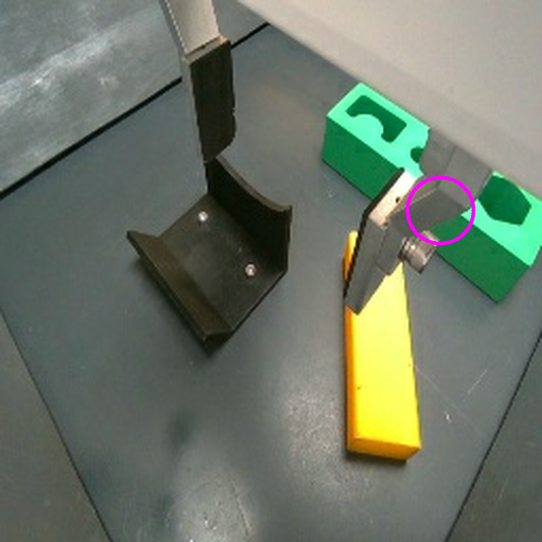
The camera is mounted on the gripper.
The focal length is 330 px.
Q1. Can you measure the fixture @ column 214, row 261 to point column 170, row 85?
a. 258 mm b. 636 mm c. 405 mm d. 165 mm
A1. a

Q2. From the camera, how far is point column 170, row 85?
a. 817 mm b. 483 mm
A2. b

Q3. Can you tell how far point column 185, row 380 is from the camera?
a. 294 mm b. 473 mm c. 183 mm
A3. a

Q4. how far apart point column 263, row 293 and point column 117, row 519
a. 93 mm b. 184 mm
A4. b

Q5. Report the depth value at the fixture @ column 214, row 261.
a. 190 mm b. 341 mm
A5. b

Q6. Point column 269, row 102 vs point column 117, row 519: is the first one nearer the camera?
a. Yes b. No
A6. b

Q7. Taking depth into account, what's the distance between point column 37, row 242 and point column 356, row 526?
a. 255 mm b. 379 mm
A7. b

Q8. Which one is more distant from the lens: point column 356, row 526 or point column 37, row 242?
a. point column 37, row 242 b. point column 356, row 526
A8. a

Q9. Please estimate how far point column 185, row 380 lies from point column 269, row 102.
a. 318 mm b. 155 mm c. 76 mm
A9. a

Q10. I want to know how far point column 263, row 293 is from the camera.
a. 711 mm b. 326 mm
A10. b

